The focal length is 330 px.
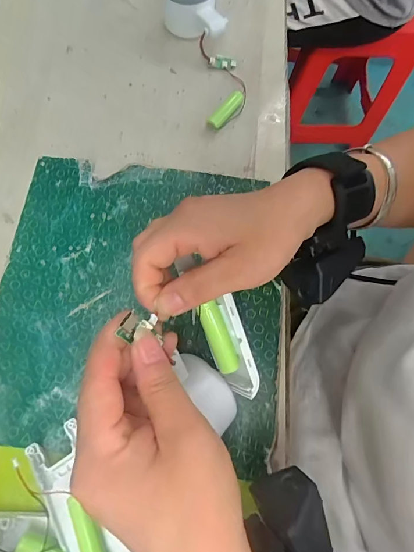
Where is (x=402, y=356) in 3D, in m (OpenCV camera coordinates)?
(0.107, 0.043, 0.192)

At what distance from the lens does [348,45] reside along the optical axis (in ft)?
2.461

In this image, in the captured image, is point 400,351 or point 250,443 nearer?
point 400,351

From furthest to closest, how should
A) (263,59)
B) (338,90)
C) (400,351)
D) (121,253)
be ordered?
(338,90), (263,59), (121,253), (400,351)

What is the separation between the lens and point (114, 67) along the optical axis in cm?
34.0

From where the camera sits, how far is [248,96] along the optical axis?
0.335 meters

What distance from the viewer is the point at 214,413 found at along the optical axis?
0.718ft

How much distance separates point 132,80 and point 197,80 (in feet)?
0.233

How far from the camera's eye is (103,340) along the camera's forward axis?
15.9cm

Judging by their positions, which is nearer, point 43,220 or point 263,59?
point 43,220

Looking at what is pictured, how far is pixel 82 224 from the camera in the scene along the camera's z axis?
295mm

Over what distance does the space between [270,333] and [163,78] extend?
0.944 ft

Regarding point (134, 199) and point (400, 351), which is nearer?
point (400, 351)

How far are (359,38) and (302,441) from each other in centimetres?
83.6

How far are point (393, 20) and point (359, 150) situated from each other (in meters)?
0.666

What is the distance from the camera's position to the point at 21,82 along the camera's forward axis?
1.065 feet

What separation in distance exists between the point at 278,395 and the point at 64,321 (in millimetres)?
183

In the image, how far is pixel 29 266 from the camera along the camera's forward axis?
0.929 feet

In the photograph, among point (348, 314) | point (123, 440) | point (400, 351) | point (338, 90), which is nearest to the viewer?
point (123, 440)

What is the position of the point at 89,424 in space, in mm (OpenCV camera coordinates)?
(-48, 60, 138)

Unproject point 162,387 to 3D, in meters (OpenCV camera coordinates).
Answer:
(-0.021, 0.051, 0.157)

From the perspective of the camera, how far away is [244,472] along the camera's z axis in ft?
0.844

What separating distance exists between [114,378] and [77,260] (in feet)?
0.549
